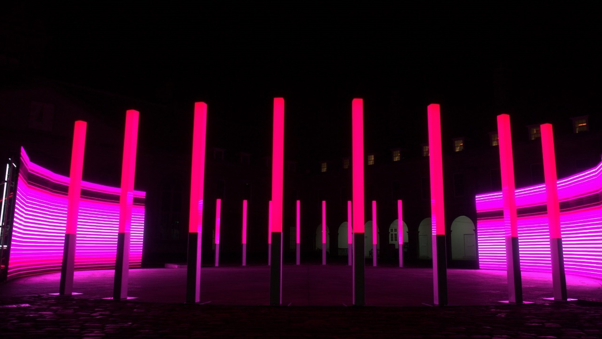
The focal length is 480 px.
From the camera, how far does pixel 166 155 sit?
4391 centimetres

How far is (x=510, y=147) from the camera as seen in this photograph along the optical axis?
10264 mm

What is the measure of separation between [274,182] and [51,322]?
14.6 feet

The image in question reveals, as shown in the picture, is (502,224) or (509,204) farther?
(502,224)

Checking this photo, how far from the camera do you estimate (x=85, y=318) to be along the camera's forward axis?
296 inches

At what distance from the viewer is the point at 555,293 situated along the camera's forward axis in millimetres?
10330

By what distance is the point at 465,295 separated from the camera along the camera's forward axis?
11186mm

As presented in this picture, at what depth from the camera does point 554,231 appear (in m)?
10.4

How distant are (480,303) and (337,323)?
4.04 m

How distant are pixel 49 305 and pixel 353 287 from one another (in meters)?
5.78

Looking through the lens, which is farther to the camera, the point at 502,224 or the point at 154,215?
the point at 154,215

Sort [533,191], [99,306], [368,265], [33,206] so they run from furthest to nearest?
[368,265] > [533,191] > [33,206] > [99,306]

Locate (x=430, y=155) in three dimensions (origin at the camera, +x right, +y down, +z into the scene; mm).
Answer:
(2617, -277, 9568)

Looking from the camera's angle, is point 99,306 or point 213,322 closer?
point 213,322

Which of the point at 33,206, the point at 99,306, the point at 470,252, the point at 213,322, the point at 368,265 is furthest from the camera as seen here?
the point at 470,252

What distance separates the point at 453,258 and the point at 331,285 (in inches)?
1256

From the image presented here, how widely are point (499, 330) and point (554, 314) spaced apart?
7.63 ft

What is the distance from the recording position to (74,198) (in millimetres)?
11047

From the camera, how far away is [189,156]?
4476 cm

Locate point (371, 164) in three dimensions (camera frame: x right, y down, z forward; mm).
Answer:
(6943, -467, 46771)

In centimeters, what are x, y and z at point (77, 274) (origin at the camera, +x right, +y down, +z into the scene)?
(-856, 401, 1835)

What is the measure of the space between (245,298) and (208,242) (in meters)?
35.8

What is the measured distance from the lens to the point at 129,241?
10.2m
